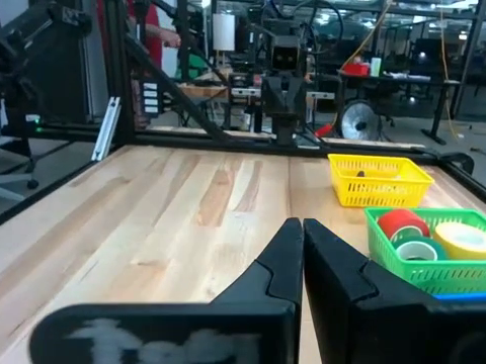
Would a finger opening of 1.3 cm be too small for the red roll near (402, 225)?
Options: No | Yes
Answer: Yes
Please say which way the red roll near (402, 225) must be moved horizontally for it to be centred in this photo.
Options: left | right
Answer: left
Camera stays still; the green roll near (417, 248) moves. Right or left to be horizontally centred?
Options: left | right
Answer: left
